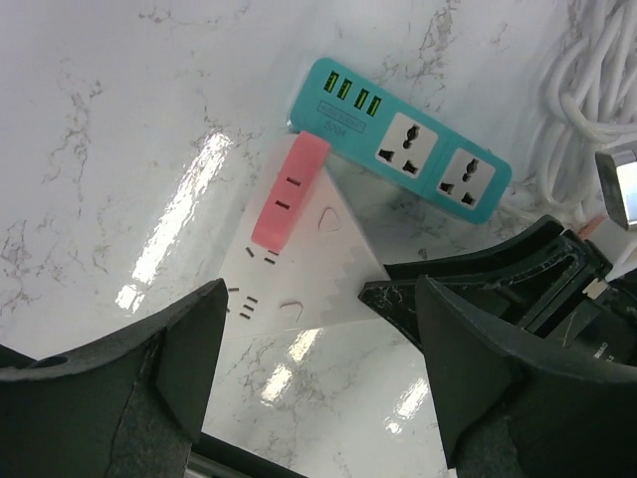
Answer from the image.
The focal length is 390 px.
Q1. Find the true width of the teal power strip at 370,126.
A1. roughly 0.048 m

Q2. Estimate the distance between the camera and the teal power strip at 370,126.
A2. roughly 0.254 m

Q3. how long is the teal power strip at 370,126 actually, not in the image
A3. roughly 0.157 m

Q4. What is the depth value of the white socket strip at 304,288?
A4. roughly 0.254 m

